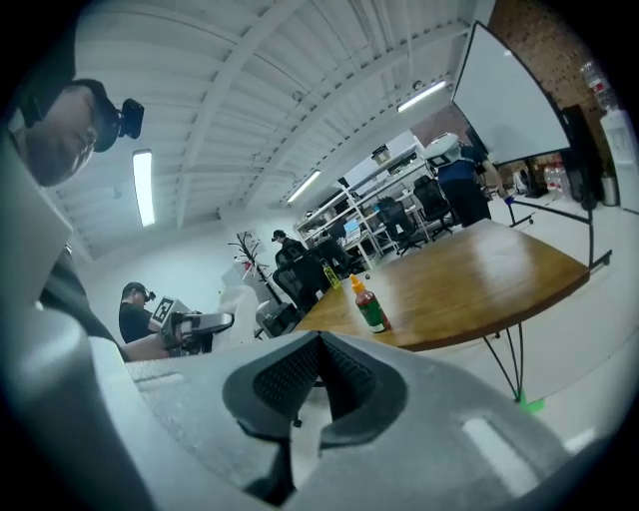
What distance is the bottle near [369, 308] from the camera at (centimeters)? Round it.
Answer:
Roughly 36 cm.
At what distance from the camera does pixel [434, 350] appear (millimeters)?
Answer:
Roughly 237 mm.
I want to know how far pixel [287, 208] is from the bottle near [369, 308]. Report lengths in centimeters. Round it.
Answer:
Around 483 cm.
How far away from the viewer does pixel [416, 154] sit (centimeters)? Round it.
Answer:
Pixel [416, 154] sits about 274 cm away.
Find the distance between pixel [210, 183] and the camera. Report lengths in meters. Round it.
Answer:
Looks like 2.19 m.
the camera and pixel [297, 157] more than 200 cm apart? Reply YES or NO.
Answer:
YES.
